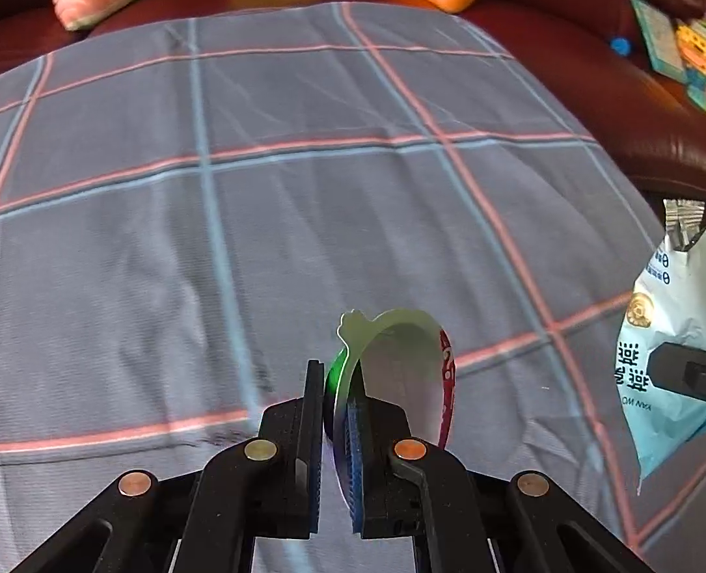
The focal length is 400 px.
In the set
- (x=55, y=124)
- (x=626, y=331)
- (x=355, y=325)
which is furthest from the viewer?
(x=55, y=124)

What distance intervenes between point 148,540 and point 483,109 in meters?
0.372

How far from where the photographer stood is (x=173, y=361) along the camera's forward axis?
0.563 feet

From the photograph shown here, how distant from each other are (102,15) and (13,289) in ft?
1.926

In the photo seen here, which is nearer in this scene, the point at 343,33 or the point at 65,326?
the point at 65,326

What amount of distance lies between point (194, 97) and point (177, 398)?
0.229 metres

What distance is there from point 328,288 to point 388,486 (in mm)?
140

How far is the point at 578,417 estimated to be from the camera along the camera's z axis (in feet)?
0.629

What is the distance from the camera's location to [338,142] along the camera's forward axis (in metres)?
0.264

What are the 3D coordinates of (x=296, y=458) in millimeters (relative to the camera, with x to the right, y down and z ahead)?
(-12, 36, 78)

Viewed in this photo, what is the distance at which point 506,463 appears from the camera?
17.5 centimetres

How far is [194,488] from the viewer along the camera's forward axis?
68mm

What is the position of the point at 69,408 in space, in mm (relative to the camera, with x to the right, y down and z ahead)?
(-133, 60, 148)

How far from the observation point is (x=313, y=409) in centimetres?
9.3

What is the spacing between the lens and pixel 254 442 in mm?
79

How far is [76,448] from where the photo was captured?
0.461 feet

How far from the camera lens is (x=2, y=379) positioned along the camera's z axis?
0.144m

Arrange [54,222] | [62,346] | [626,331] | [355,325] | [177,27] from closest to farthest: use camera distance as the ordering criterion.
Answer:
1. [355,325]
2. [626,331]
3. [62,346]
4. [54,222]
5. [177,27]

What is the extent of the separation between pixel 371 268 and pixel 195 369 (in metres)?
0.106

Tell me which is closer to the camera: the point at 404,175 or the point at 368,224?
the point at 368,224

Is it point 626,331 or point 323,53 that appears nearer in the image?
point 626,331

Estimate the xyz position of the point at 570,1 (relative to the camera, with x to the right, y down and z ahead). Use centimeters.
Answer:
(64.1, -80.3, 80.0)

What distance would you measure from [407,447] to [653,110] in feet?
3.062
